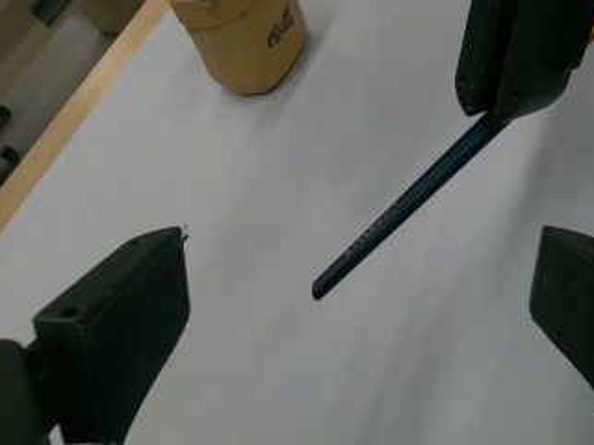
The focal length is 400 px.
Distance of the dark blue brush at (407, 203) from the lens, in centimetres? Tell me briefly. 12.7 centimetres.
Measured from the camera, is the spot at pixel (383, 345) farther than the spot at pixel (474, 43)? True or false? True.
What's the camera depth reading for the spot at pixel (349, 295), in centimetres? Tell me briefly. It's 20.6 centimetres away.
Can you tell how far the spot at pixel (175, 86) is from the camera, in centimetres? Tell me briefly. Estimated at 35.3 centimetres.
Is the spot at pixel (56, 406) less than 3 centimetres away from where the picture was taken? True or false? False.
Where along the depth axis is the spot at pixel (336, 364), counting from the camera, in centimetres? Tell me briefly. 19.3 centimetres or so.
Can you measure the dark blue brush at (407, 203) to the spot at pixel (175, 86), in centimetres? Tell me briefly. My estimate is 28.9 centimetres.
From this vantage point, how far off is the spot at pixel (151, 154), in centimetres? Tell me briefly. That's 32.4 centimetres.
